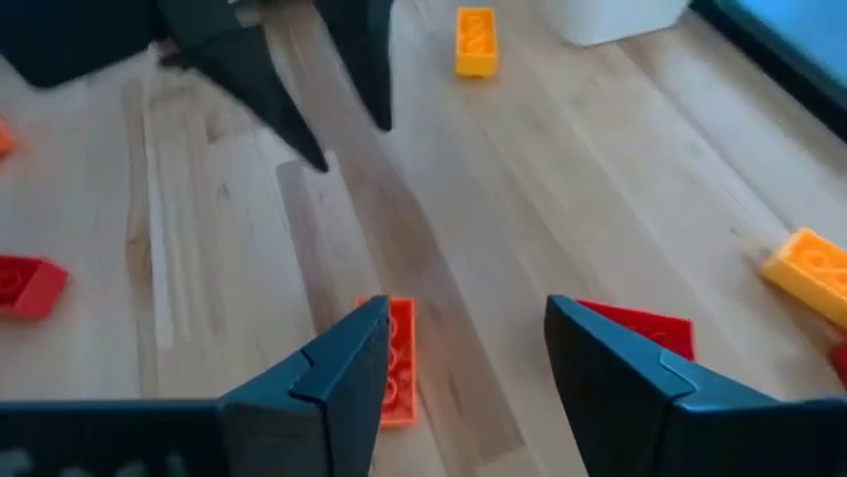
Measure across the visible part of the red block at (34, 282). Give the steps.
Physical size: about 3.5 cm
Opposite edges: (34, 259), (34, 319)
Apparent size = 319 - 259 = 60 px
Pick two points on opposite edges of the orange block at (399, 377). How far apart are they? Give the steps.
Physical size: about 6.5 cm
Opposite edges: (399, 298), (399, 425)
Apparent size = 425 - 298 = 127 px
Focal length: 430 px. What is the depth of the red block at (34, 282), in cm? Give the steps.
Distance from the camera = focal length * physical size / apparent size = 430 * 3.5 / 60 = 25.1 cm
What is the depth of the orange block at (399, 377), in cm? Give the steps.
Distance from the camera = focal length * physical size / apparent size = 430 * 6.5 / 127 = 22.0 cm
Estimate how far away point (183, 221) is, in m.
0.290
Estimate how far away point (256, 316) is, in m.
0.256
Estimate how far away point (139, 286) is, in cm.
26.5
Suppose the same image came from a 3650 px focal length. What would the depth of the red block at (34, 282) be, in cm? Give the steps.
Distance from the camera = focal length * physical size / apparent size = 3650 * 3.5 / 60 = 212.9 cm
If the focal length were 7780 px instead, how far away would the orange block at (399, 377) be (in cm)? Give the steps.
Distance from the camera = focal length * physical size / apparent size = 7780 * 6.5 / 127 = 398.2 cm
